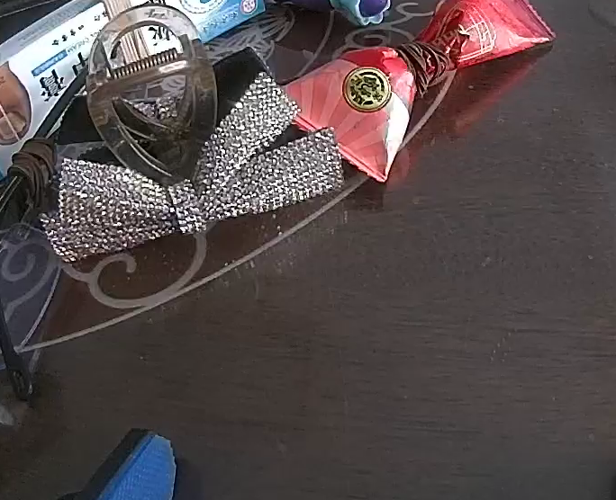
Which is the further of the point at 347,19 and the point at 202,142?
the point at 347,19

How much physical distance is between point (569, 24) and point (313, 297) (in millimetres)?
184

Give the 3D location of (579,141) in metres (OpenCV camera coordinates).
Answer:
(0.091, -0.038, 0.169)

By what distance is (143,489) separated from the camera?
0.101 meters

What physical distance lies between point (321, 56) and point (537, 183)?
0.352 ft

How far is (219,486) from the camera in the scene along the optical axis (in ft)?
0.378

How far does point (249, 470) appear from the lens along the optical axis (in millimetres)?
117

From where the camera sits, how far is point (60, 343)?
14.6cm

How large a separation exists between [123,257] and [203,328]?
0.039 metres

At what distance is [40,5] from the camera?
0.232 meters

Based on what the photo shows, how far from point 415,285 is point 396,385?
0.096 feet

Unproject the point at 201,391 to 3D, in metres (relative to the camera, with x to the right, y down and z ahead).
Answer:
(-0.027, 0.034, 0.131)

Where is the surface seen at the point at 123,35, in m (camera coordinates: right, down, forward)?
(-0.056, -0.062, 0.148)

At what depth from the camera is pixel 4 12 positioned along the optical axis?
0.783 feet

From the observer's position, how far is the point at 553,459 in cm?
10.6

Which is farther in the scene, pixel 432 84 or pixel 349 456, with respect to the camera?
pixel 432 84

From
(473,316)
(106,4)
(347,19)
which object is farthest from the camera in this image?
(347,19)

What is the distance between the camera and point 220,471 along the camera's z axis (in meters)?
0.117

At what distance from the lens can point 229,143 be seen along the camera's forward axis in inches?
5.95

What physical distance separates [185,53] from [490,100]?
0.354 feet

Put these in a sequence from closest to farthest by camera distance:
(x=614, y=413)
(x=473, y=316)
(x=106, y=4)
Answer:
(x=614, y=413)
(x=473, y=316)
(x=106, y=4)

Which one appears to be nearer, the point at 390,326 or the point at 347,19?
the point at 390,326
